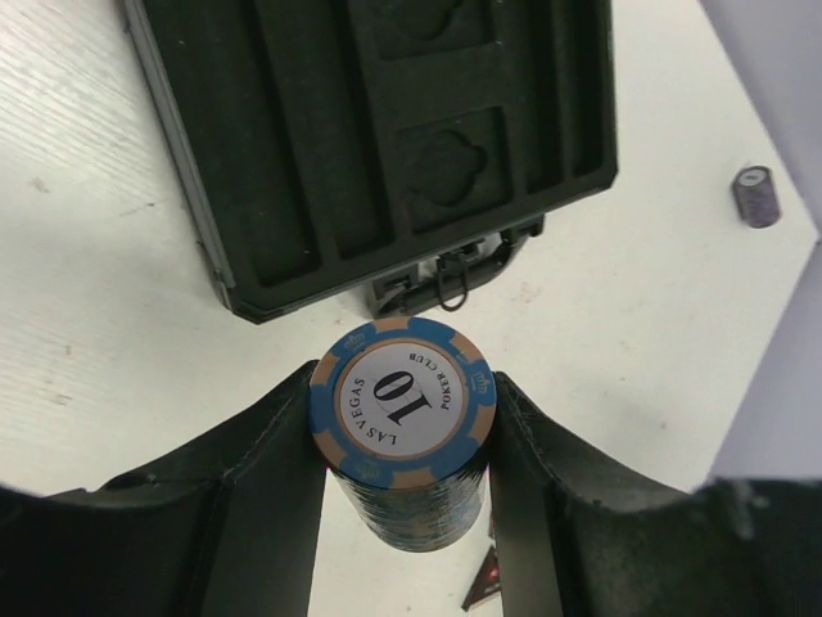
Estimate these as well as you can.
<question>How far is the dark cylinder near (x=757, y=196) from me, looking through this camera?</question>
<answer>About 655 millimeters from the camera.</answer>
